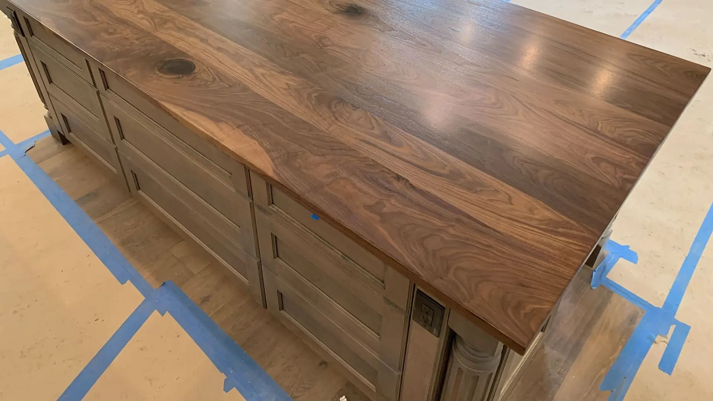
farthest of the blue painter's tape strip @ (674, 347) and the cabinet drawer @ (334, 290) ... blue painter's tape strip
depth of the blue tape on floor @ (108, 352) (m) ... 2.12
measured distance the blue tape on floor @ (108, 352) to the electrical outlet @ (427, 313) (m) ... 1.13
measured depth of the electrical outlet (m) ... 1.53
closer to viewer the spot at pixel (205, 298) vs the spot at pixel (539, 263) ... spot at pixel (539, 263)
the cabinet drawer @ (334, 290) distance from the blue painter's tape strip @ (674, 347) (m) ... 1.16
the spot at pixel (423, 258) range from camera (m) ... 1.45
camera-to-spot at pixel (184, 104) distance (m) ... 1.77
